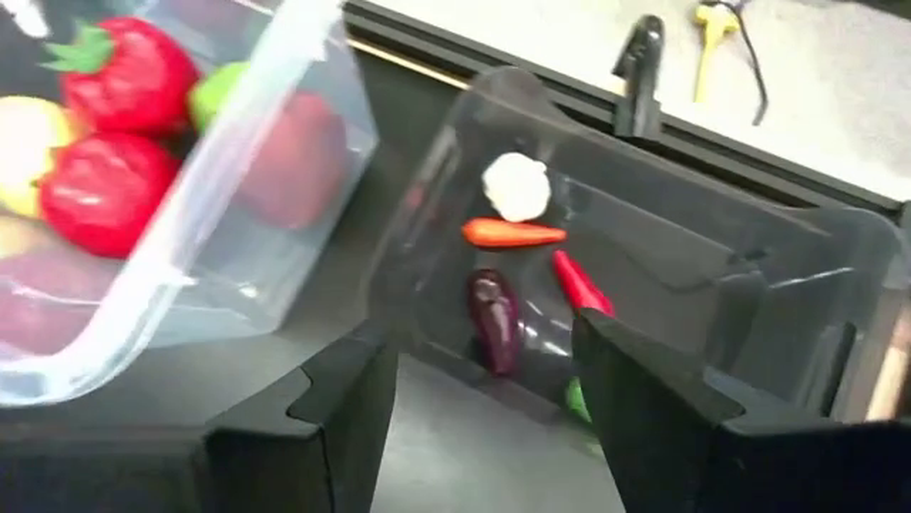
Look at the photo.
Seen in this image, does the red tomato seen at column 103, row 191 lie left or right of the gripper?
left
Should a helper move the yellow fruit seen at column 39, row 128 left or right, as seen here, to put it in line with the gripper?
right
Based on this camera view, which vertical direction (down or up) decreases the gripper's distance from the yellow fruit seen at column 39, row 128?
up
